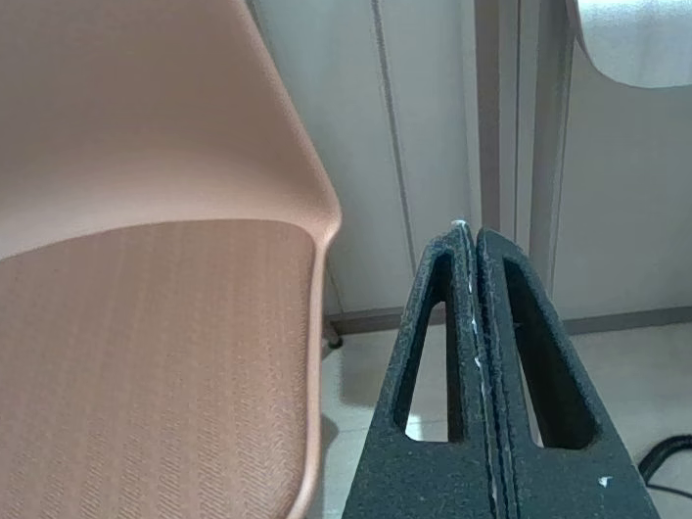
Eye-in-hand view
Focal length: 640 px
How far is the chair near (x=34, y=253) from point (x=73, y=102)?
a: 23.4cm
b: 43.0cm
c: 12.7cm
c
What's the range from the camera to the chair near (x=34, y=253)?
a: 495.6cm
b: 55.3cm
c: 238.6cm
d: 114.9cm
b
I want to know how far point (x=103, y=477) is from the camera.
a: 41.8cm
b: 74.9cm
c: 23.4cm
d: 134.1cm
a
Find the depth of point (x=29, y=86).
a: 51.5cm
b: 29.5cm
a
